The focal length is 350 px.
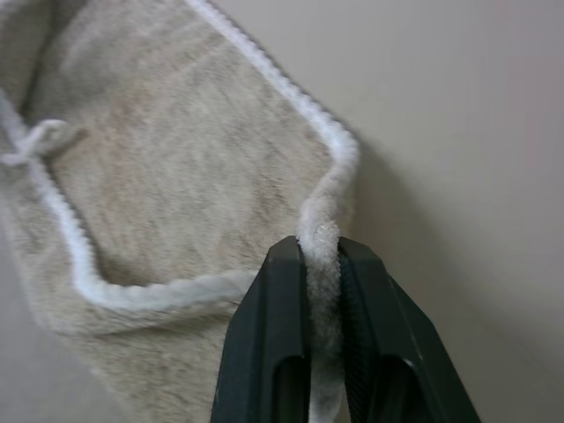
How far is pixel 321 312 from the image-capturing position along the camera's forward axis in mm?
73

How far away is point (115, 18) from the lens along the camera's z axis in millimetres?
275

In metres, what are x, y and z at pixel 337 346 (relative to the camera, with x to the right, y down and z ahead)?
(0.012, 0.028, 0.072)

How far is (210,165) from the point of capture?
0.577 feet

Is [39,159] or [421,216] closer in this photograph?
[421,216]

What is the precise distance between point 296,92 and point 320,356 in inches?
5.51

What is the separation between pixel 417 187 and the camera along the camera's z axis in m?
0.14

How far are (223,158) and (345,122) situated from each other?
0.06 metres

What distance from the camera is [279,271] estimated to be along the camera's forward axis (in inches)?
2.82

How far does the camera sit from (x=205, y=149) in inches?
7.16

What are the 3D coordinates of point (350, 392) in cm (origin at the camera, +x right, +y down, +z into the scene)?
(1.4, 3.6, 6.8)

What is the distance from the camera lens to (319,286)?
0.07 meters

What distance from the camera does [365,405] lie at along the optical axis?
2.47 inches

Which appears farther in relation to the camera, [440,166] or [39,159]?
[39,159]

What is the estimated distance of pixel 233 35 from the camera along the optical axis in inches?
8.48

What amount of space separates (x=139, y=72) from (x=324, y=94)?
0.445ft

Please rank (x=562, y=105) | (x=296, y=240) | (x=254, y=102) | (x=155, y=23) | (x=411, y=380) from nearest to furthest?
(x=411, y=380) < (x=296, y=240) < (x=562, y=105) < (x=254, y=102) < (x=155, y=23)

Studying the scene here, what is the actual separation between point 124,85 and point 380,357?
23.9 centimetres

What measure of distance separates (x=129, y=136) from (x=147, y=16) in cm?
11.4

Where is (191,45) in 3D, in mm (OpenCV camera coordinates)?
(-56, -109, 226)

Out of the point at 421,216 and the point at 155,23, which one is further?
the point at 155,23

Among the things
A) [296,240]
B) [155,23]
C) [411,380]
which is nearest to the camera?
[411,380]

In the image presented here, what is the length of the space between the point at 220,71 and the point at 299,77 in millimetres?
52
